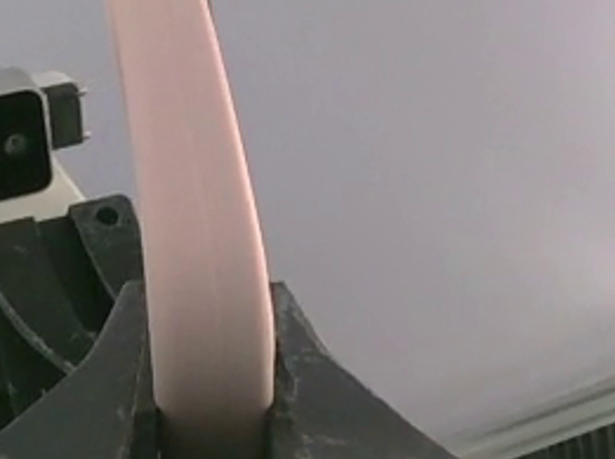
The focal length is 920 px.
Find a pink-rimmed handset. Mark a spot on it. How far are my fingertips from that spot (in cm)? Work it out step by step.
Where the fingertips would meet: at (215, 298), depth: about 14.9 cm
Pink-rimmed handset: at (201, 229), depth: about 9.7 cm
Forward = object depth - fingertip depth = 9.7 - 14.9 = -5.2 cm
Right of the fingertips: about -0.1 cm
Down from the fingertips: about -1.3 cm
Straight-line distance = sqrt(forward^2 + right^2 + down^2) = sqrt((-5.2)^2 + (-0.1)^2 + (-1.3)^2) = 5.4 cm
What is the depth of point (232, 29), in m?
0.769
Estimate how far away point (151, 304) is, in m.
0.095
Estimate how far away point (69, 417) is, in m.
0.089
